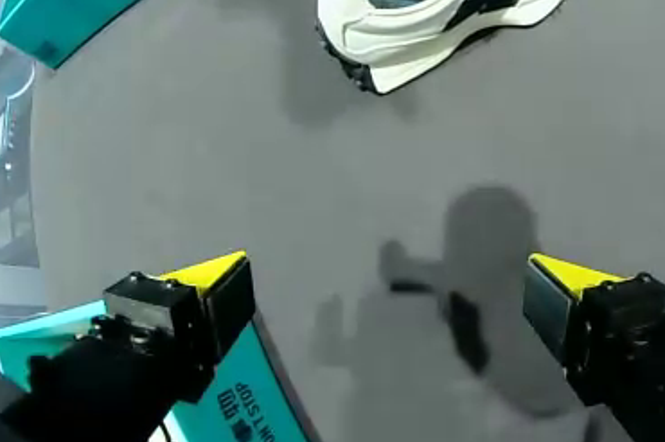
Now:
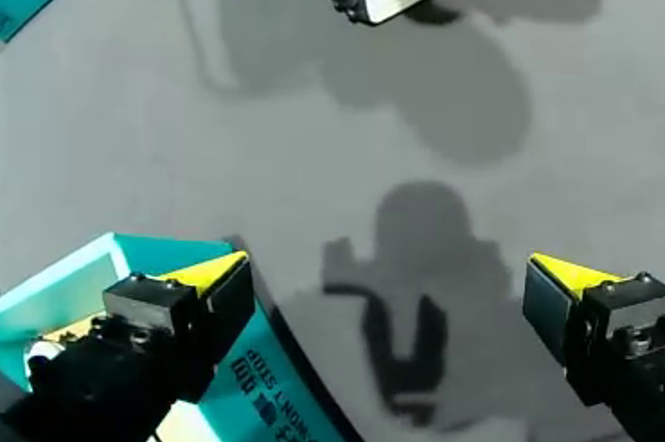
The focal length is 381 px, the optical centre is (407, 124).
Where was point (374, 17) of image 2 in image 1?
[381, 88]
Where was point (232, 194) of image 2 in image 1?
[244, 242]
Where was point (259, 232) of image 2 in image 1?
[265, 278]
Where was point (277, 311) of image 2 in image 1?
[275, 346]
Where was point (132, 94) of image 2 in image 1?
[164, 137]
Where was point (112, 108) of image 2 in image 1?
[147, 148]
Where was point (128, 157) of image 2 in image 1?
[159, 194]
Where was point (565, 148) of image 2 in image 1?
[563, 228]
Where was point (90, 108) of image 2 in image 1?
[128, 144]
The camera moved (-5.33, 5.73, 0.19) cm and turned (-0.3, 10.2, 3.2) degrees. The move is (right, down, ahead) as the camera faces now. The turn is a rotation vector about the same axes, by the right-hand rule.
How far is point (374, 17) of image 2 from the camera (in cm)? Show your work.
Match in image 1: (381, 88)
Lens distortion: small
Corrected for the turn = (381, 88) rotated by (0.3, -10.2, -3.2) degrees = (309, 88)
Shift in y = 88 - 17 = 71 px
Pixels from centre = 88 - 124 = -36 px
Depth = (focal length * move down - pixels from centre * move ahead) / shift = (381 * 5.73 - (-36) * 0.19) / 71 = (2183.13 - (-6.84)) / 71 = 2189.97 / 71 = 30.8 cm
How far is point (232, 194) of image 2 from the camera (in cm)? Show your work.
Match in image 1: (244, 242)
Lens distortion: too large to triangulate
Depth: about 27.5 cm
